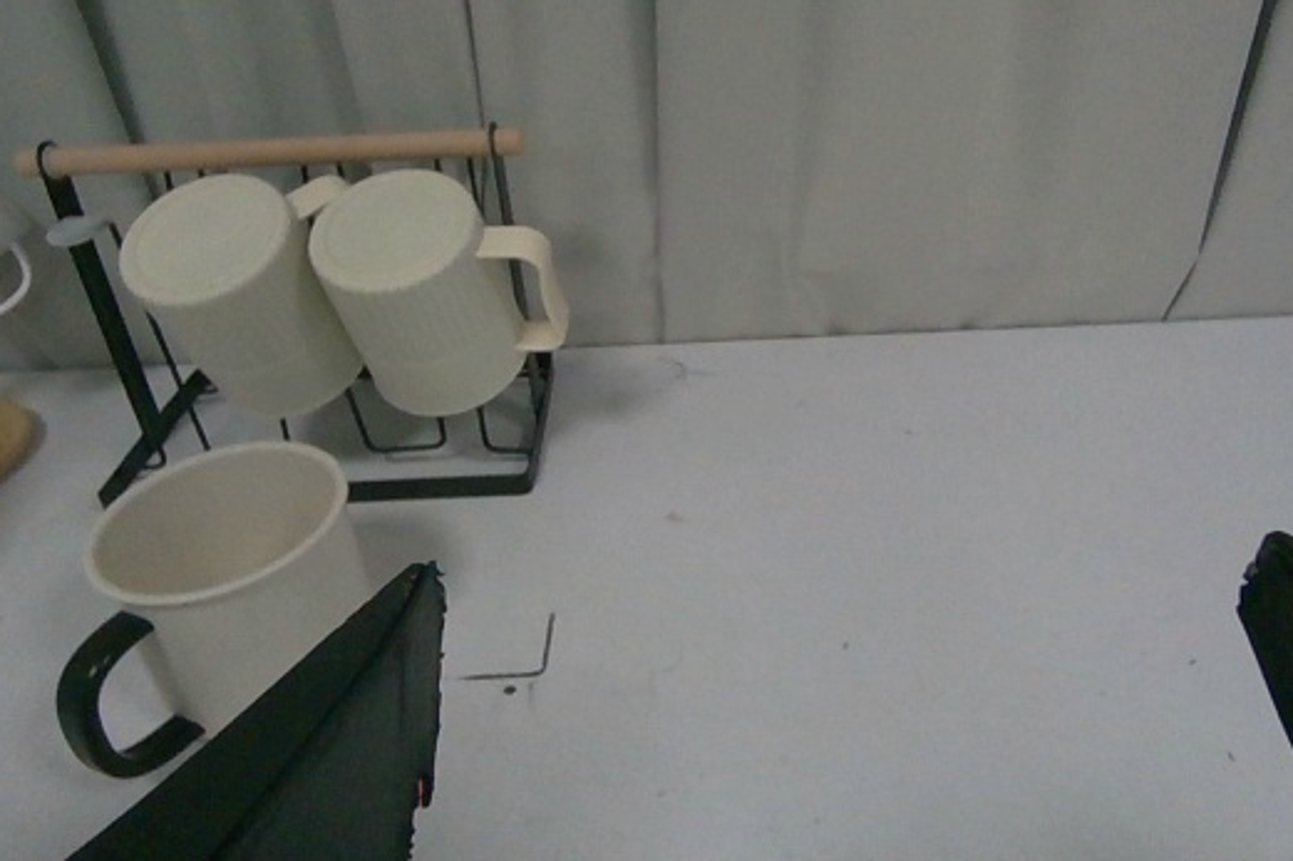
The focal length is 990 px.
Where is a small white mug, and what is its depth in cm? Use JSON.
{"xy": [217, 249], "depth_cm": 42.6}
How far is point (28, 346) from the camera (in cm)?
63.8
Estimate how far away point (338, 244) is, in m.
0.431
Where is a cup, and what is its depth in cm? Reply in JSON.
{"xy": [229, 557], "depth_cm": 42.6}
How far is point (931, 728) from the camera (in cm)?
39.6
